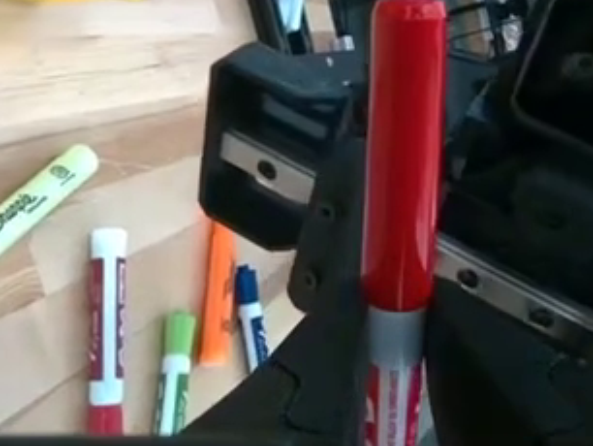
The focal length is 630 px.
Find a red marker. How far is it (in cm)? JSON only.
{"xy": [407, 18], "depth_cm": 8.5}
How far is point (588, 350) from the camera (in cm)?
14.6
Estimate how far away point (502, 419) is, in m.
0.069
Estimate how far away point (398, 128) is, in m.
0.090
